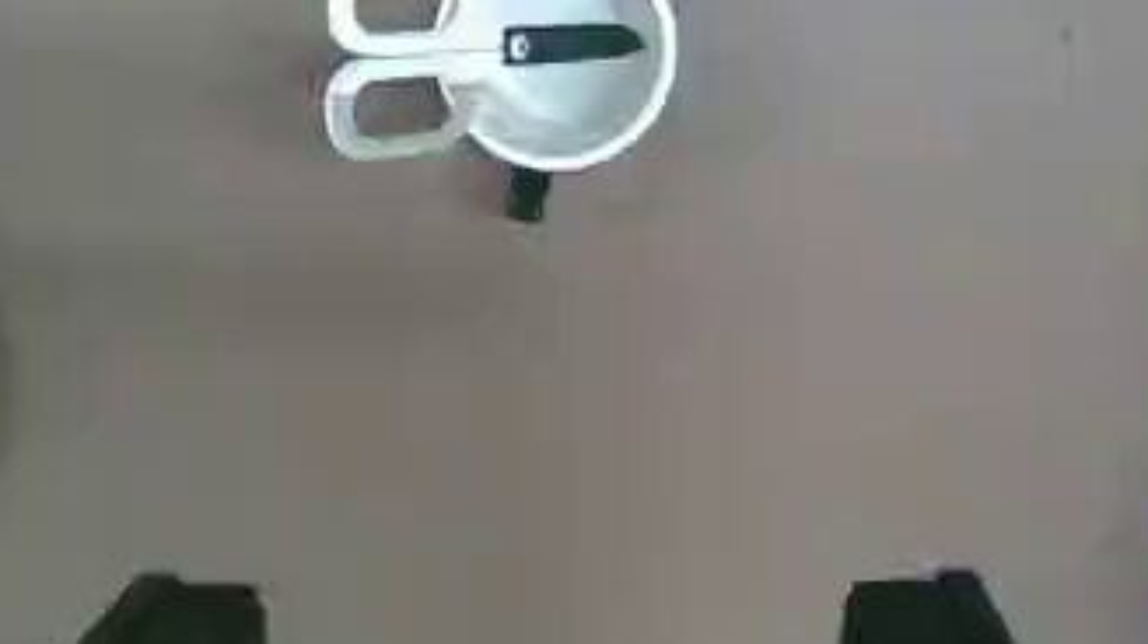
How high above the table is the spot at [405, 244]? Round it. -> 0cm
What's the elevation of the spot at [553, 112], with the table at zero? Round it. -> 5cm
